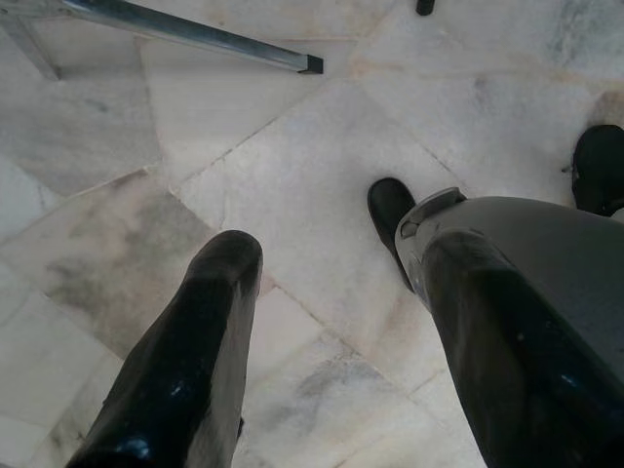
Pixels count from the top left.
### Compute the depth of the surface at [336, 328] in camera coordinates. Say it as you would aloud.
Sixty-five centimetres.

### Compute the depth of the surface at [265, 328] in camera coordinates. Say it as you would aloud.
Sixty-six centimetres.

### Compute the depth of the pale marble floor tiles @ [292, 175] in camera coordinates. Say it as you would aloud.
Sixty-one centimetres.

### Compute the depth of the surface at [228, 299] in camera coordinates. Say it as you would aloud.
Seven centimetres.

